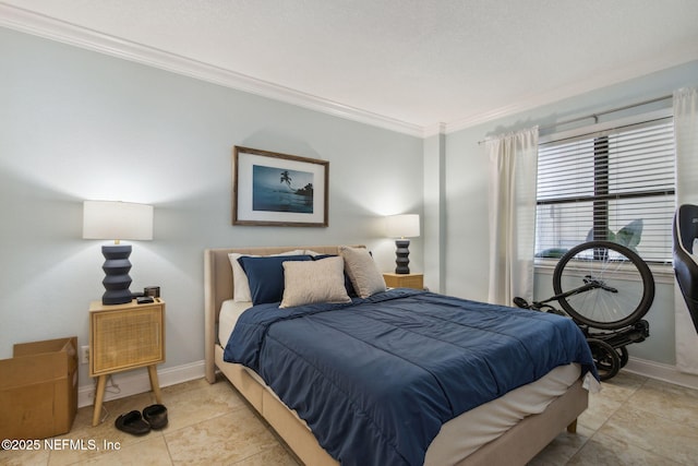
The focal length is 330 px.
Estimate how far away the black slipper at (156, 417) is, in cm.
212.5
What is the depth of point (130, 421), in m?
2.048
